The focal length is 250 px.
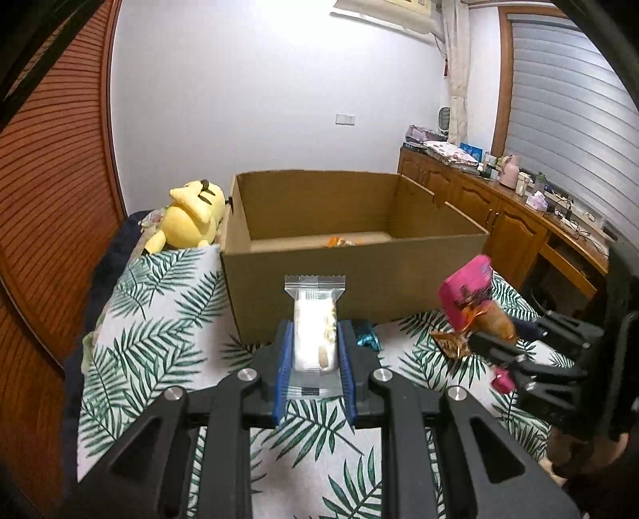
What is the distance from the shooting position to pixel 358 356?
0.091m

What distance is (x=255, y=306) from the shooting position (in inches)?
8.49

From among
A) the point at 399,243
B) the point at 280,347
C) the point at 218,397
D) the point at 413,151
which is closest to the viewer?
the point at 218,397

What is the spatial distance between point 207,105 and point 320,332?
1957 mm

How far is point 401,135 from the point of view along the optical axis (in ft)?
6.439

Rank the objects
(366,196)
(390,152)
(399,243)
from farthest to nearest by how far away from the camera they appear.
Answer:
(390,152)
(366,196)
(399,243)

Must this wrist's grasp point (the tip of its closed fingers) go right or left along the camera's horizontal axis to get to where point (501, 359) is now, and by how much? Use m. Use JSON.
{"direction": "right", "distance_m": 0.128}

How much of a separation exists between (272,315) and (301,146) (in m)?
1.891

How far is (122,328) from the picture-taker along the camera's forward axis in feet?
0.771

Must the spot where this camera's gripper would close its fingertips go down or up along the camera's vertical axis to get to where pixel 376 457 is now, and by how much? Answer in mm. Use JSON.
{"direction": "down", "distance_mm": 130}

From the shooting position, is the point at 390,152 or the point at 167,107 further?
the point at 390,152

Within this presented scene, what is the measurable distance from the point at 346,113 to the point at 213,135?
42.59 inches

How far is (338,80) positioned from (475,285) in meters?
2.033

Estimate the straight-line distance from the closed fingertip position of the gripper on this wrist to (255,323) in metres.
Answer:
0.119

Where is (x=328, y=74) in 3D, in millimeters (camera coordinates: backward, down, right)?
(-1501, -1501, 82)

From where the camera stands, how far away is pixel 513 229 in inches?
42.21

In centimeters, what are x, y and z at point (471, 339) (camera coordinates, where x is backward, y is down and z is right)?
(-15.4, 5.6, 11.6)

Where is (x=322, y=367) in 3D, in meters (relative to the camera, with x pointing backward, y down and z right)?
(-0.105, 0.047, 0.002)

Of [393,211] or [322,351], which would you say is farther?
[393,211]

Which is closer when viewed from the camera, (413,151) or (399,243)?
(399,243)

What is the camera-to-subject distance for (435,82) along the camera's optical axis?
166.4 centimetres

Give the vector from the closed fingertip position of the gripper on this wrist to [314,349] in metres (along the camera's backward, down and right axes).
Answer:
(0.023, 0.004, -0.001)

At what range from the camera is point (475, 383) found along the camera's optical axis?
214mm

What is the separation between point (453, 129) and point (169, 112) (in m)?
2.273

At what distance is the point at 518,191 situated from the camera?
116.7cm

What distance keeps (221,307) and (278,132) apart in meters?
1.797

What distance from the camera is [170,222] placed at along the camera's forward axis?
0.741 meters
